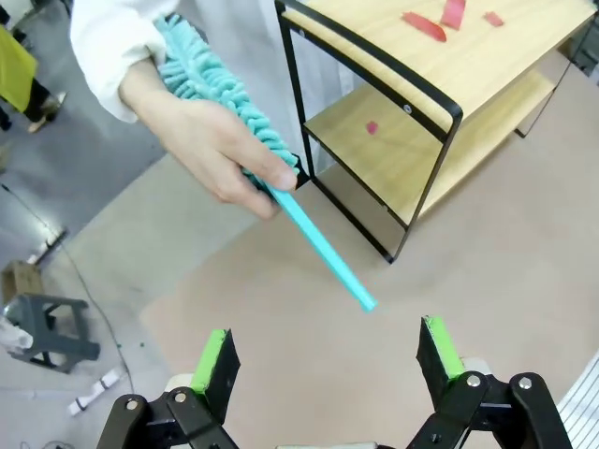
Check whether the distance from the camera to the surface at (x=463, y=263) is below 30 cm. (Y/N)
N.

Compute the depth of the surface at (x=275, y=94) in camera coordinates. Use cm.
63

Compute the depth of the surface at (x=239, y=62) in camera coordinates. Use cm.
56

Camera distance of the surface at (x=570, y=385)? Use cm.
41

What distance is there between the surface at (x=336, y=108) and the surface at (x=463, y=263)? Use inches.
12

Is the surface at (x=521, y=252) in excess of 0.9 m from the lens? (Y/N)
N.

